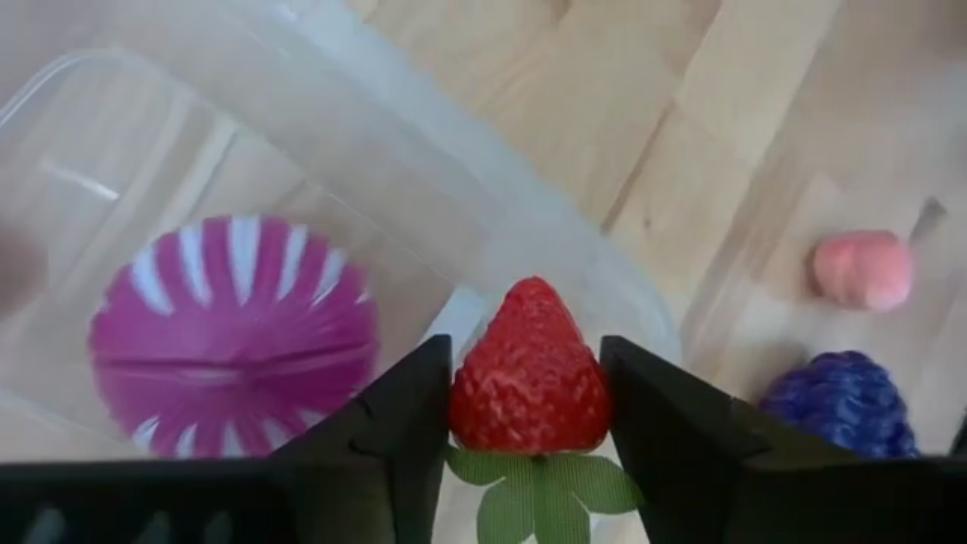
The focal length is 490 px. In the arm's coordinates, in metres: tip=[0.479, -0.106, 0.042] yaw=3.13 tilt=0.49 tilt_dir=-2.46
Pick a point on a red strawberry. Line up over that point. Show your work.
Red strawberry: at (529, 384)
Where the gripper would land: (532, 361)
Error right in the image ≈ -0.012 m
Error up in the image ≈ 0.002 m
Image right, in the arm's axes = (cos(yaw), sin(yaw)) = (cos(3.13), sin(3.13)) = (-1.000, 0.012)
Image up, in the arm's axes = (-sin(yaw), cos(yaw)) = (-0.012, -1.000)
Move = error right × image right + error up × image up = -0.012 × (-1.000, 0.012) + 0.002 × (-0.012, -1.000) = (0.012, -0.002) m
New position = tip + move = (0.479, -0.106) + (0.012, -0.002) = (0.491, -0.108) m
Length of the move = √(0.012² + (-0.002)²) = 0.012 m
Lined up to begin with (within 0.02 m)? 0.012 < 0.02, so yes
